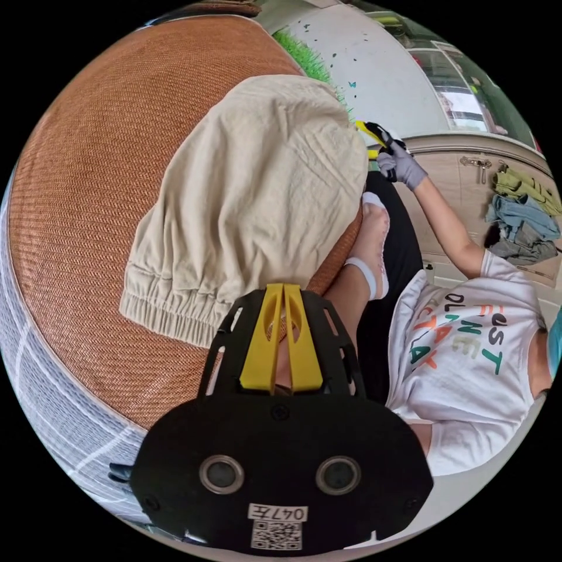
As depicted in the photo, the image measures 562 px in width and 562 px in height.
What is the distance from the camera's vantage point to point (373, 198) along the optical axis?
1.148 ft

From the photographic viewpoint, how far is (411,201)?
3.656ft
